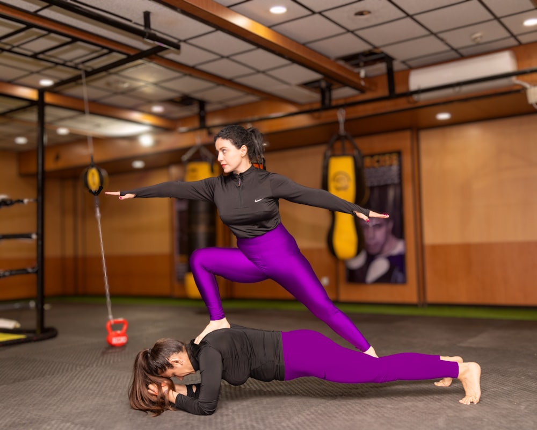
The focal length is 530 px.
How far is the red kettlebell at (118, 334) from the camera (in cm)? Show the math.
Opposite edges: (117, 318), (117, 346)
True span ≈ 24.9 cm
Span in pixels = 346 − 318 = 28 px
Depth = focal length × true span / span in pixels = 530 × 24.9 / 28 = 471.3 cm
